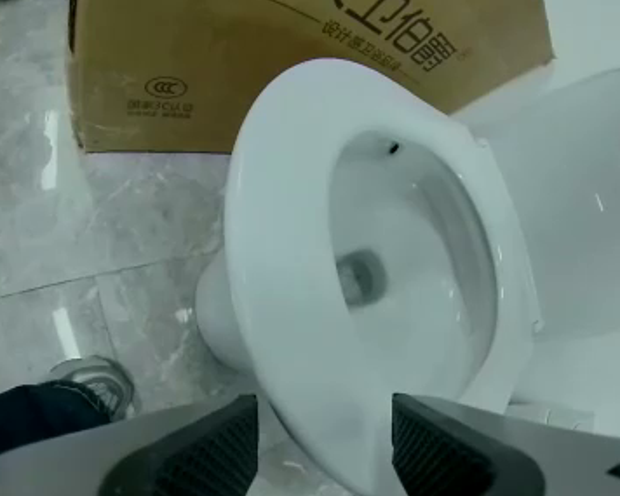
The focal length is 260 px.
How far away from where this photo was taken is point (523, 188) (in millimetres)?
317

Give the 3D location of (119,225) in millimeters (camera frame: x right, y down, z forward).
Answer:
(-316, -41, 388)

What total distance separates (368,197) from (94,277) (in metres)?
0.431

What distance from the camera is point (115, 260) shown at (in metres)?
0.371

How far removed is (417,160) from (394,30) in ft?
0.747

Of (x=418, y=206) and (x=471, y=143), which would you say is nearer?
(x=471, y=143)

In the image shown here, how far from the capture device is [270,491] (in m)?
0.386

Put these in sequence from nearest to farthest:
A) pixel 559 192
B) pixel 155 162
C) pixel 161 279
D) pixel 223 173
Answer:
pixel 559 192 → pixel 161 279 → pixel 155 162 → pixel 223 173

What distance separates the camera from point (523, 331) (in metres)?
0.277

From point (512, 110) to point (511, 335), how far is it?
324 millimetres

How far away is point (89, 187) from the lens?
0.370 metres

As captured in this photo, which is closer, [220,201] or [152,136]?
[152,136]

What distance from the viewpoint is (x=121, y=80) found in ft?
0.932

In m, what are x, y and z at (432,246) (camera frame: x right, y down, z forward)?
(0.196, -0.004, 0.394)

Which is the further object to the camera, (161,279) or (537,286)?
(161,279)

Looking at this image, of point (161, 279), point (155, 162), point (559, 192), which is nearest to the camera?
point (559, 192)

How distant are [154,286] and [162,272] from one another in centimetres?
2.8

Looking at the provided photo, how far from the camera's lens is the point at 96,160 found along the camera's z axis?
1.269ft

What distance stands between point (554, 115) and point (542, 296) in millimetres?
267

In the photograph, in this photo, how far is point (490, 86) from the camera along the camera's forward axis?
20.28 inches

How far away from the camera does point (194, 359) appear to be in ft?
1.315

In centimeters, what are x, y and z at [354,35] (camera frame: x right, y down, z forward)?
(6.2, -32.1, 33.5)

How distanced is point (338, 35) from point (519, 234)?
1.300 ft
